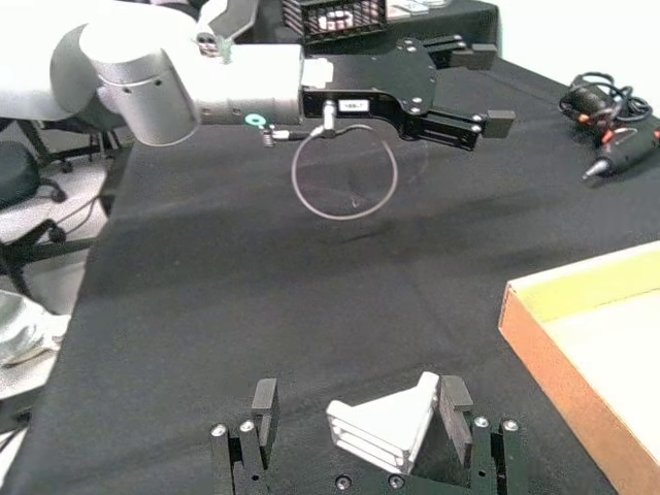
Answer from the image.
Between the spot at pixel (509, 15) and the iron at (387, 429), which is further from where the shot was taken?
spot at pixel (509, 15)
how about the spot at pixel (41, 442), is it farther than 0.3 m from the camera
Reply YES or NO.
NO.
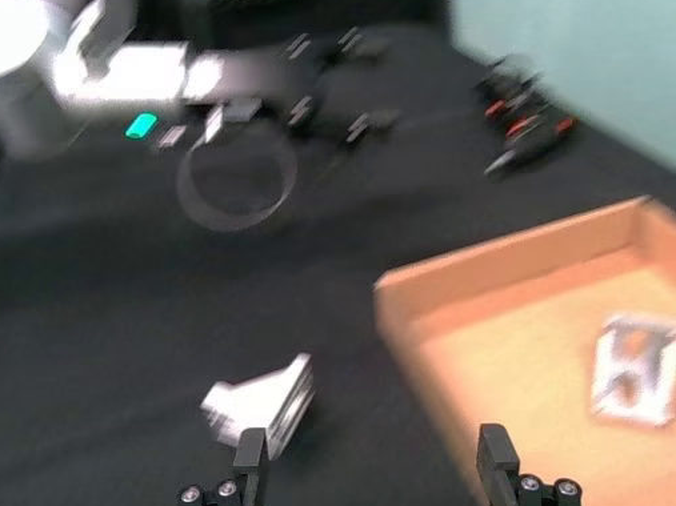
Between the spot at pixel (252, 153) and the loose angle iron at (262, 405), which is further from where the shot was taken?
spot at pixel (252, 153)
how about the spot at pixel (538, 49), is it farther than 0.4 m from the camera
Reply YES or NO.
YES.
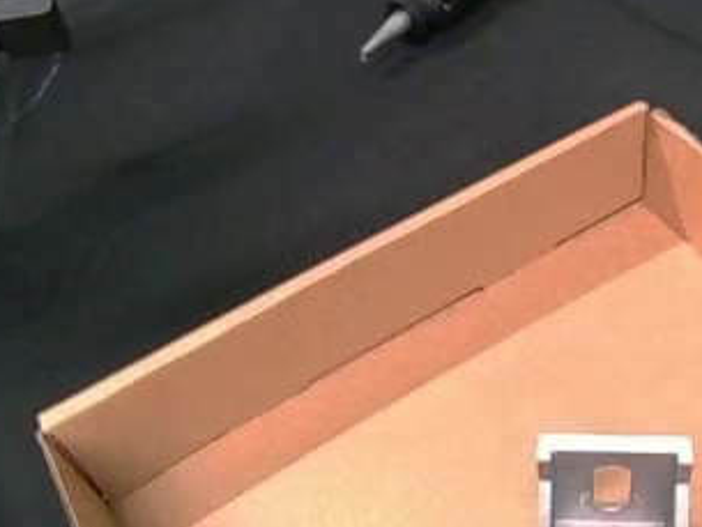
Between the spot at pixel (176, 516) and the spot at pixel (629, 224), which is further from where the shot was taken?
spot at pixel (629, 224)
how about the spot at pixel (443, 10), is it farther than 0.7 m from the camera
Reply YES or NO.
NO.
